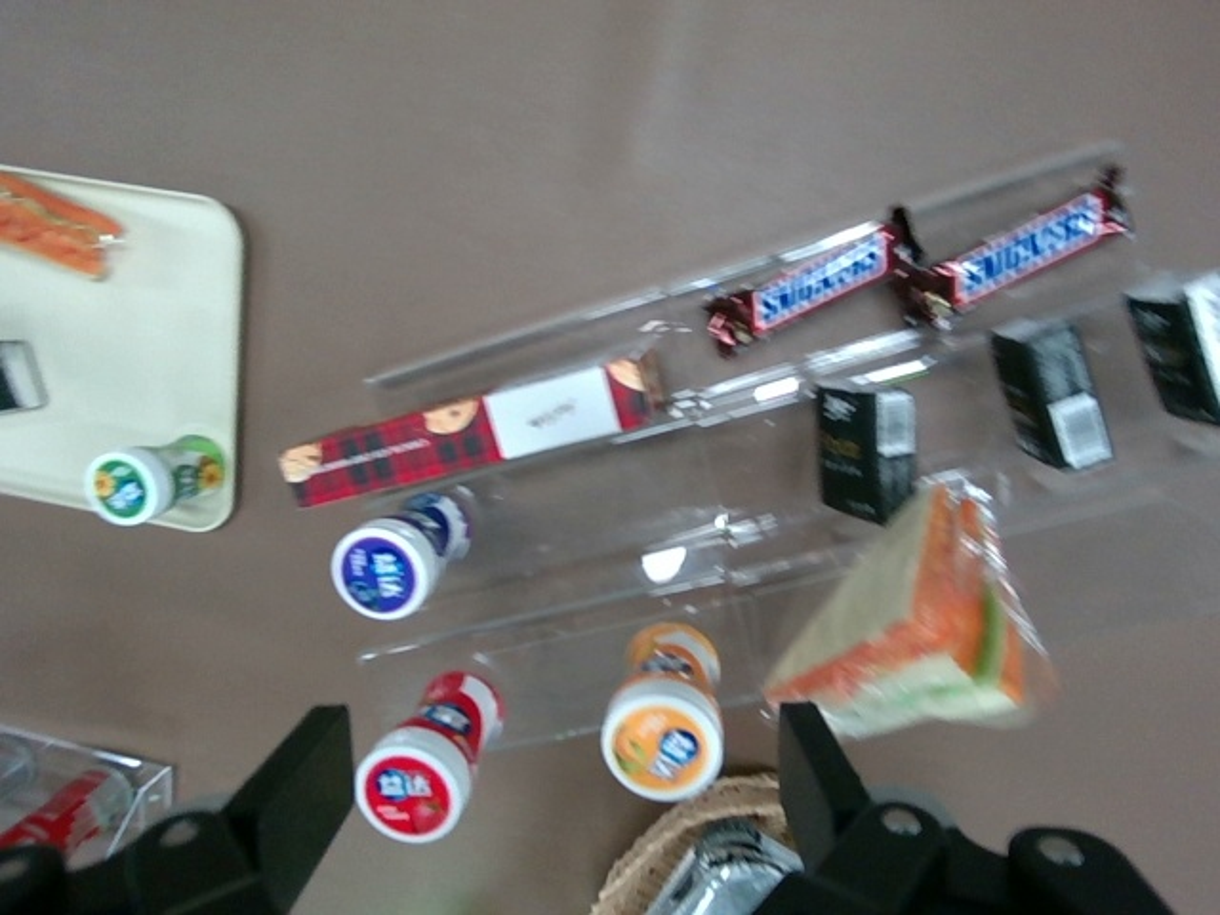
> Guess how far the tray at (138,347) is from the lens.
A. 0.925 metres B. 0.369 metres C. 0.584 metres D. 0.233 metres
C. 0.584 metres
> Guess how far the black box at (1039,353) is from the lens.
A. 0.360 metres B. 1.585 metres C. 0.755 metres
A. 0.360 metres
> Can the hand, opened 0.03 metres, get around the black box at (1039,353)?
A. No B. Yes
A. No
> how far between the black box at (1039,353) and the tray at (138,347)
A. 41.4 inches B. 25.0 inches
B. 25.0 inches
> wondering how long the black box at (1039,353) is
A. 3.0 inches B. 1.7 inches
A. 3.0 inches
